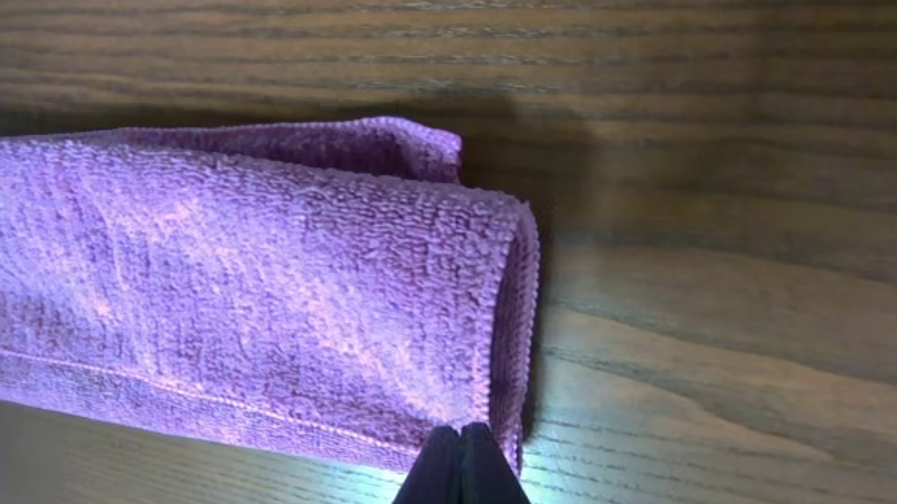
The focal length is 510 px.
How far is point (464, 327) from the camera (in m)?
0.117
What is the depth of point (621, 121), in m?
0.128
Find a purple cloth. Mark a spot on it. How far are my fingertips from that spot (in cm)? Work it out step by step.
Where the fingertips would meet: at (452, 461), depth ≈ 9.5 cm
Purple cloth: at (249, 286), depth ≈ 14.7 cm
Ahead = object depth - fingertip depth = 14.7 - 9.5 = 5.2 cm
Right of the fingertips ≈ -6.0 cm
Down from the fingertips ≈ -3.2 cm
Distance = √(ahead² + right² + down²) = √(5.2² + (-6.0)² + (-3.2)²) = 8.6 cm
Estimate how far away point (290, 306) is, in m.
0.144
